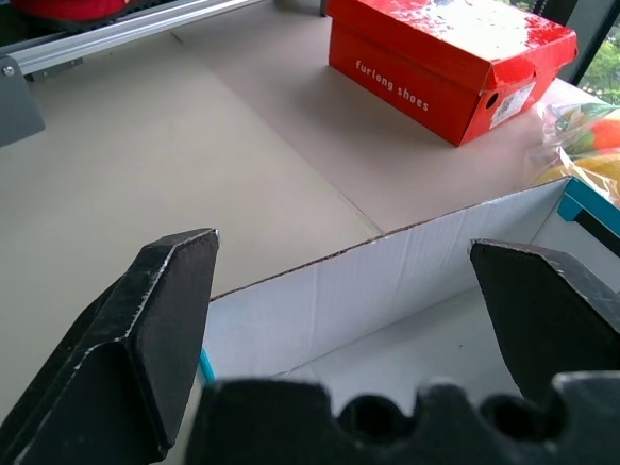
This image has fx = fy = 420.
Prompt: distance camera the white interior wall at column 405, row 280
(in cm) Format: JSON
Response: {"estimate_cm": 22.7}

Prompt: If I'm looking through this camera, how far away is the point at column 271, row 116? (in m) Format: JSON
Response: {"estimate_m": 0.390}

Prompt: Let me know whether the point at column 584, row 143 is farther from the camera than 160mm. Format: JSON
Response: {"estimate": true}

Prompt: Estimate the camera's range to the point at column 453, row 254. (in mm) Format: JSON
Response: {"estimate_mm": 236}

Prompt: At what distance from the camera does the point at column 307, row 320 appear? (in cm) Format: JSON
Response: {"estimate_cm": 20.3}

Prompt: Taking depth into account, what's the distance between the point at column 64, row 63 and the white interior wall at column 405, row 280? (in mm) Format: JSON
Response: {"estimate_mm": 318}

